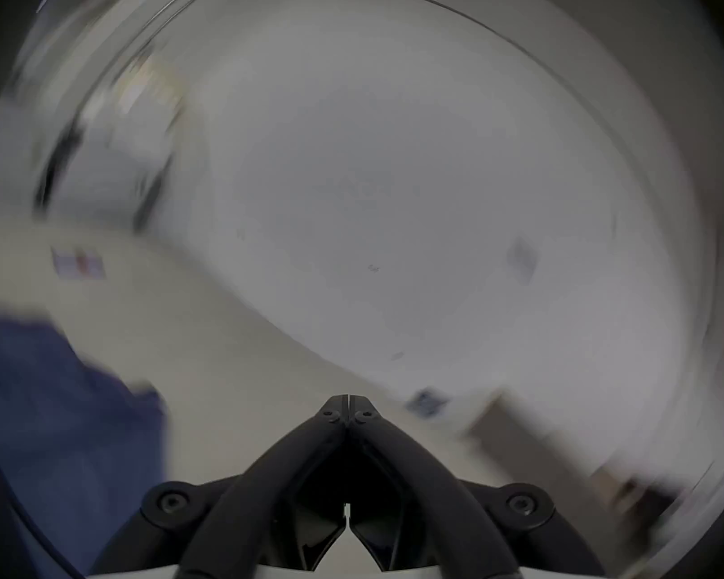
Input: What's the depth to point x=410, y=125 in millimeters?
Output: approx. 1152 mm
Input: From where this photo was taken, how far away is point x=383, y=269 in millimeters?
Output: approx. 1190 mm
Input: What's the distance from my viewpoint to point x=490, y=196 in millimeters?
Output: approx. 1185 mm
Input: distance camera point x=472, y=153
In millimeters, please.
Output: approx. 1168 mm
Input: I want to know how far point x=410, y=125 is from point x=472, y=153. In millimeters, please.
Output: approx. 367 mm
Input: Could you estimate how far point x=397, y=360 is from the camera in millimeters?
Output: approx. 1220 mm
